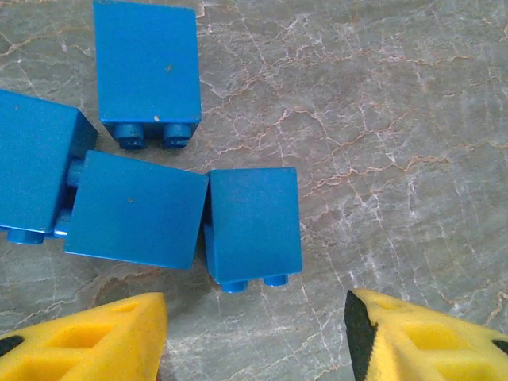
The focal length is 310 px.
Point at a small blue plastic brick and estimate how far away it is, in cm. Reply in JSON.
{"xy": [145, 41], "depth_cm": 10.0}
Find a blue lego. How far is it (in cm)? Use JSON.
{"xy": [136, 213], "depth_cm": 9.8}
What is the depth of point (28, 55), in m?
0.118
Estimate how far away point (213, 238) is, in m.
0.104
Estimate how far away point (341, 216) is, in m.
0.154
